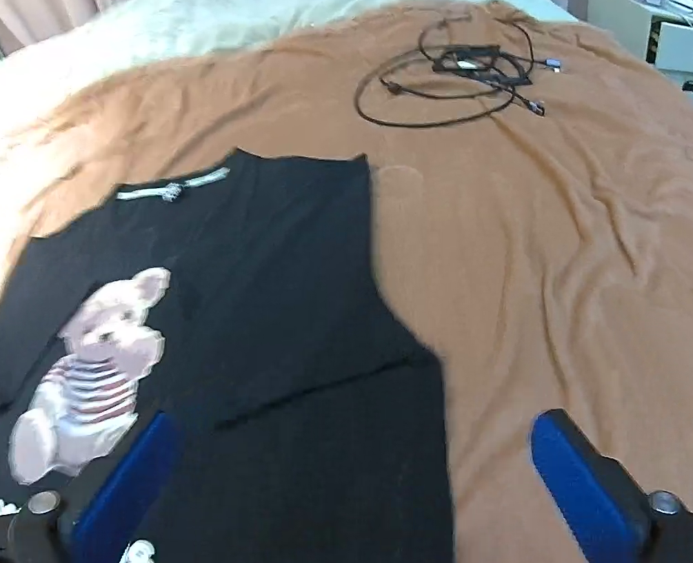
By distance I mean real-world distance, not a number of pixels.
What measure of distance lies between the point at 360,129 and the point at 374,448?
374 mm

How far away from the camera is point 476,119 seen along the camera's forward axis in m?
0.455

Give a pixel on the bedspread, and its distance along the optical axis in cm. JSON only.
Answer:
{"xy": [600, 252], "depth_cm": 29.4}

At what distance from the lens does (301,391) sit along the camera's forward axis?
0.865ft

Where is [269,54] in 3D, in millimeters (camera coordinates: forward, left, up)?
(674, 137, 404)

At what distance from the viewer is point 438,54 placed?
572mm

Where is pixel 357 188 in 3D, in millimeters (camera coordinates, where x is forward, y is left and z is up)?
(398, -10, 88)

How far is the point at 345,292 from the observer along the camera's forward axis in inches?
12.29

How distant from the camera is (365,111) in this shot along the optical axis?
1.665 ft

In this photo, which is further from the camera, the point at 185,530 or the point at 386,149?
the point at 386,149

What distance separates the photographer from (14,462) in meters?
0.252

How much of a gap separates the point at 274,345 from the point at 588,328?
0.713ft

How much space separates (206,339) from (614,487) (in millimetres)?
291

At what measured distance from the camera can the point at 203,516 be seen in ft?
0.701

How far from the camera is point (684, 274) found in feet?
0.858

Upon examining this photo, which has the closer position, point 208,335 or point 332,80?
point 208,335

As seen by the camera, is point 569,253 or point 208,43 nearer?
point 569,253

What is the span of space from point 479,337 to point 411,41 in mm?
555
